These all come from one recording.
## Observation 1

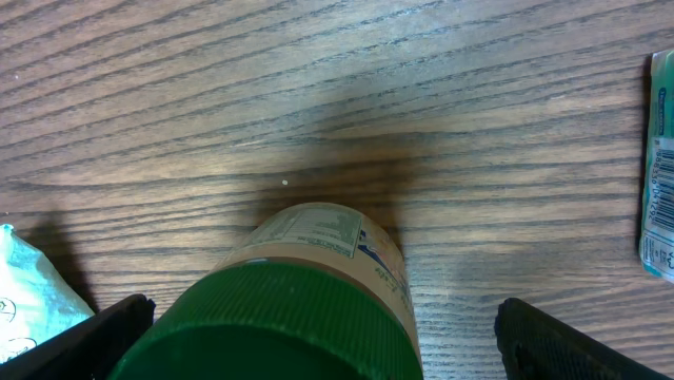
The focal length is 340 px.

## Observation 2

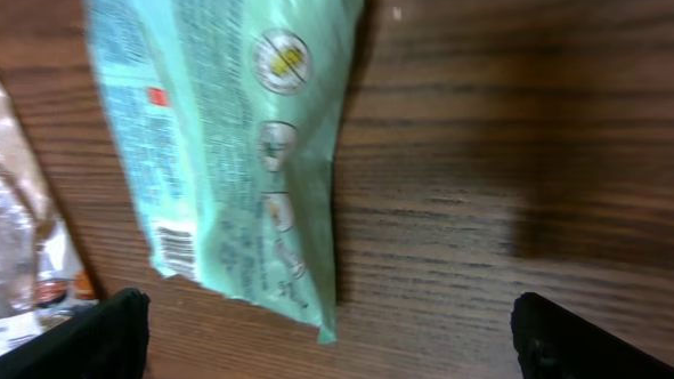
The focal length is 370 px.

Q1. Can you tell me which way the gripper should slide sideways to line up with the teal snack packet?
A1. left

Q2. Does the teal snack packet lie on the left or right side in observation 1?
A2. right

